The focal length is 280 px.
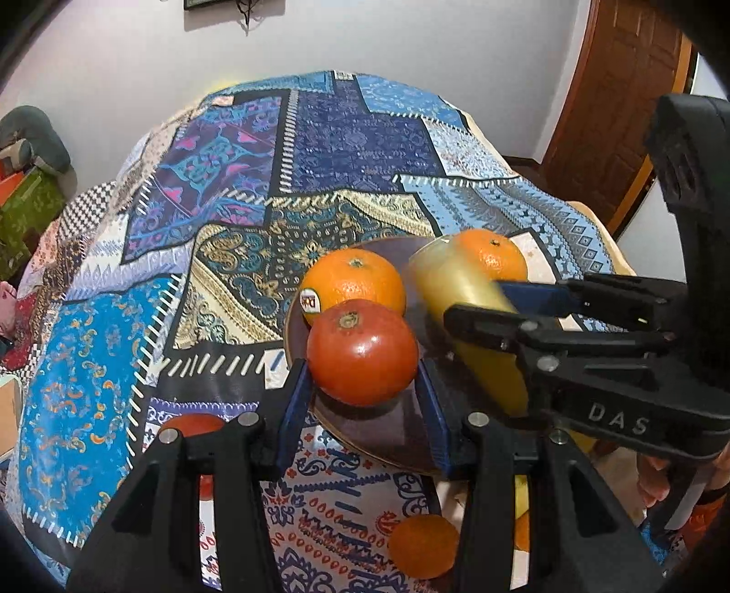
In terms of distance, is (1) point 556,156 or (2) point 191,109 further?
(1) point 556,156

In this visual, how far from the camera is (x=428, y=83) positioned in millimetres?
1126

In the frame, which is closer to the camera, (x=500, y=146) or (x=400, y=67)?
(x=400, y=67)

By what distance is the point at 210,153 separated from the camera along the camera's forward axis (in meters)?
0.300

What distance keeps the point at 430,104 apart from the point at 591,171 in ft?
5.761

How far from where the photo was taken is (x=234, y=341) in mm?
170

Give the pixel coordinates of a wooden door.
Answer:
(616,91)

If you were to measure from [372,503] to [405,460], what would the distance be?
0.030m

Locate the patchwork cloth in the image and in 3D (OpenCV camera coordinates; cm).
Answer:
(320, 160), at (-5.7, -16.5, 31.5)

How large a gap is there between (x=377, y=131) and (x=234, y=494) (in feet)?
1.378

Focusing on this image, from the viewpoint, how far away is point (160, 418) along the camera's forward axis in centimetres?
12.6

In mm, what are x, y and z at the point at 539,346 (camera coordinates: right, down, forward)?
(60, 18, 82)

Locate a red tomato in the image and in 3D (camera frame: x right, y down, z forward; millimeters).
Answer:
(363,351), at (-1, 21, 102)

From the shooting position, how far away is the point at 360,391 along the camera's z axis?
0.103 metres

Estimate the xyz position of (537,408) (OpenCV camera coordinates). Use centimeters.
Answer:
(4.8, 3.2, 6.4)

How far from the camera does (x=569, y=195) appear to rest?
157.0 centimetres

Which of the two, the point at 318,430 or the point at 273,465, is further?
the point at 318,430

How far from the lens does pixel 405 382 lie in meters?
0.110

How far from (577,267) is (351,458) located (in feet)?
0.833

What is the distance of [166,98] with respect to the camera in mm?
728

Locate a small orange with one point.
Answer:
(422, 545)

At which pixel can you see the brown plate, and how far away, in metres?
(393, 434), 0.131 metres
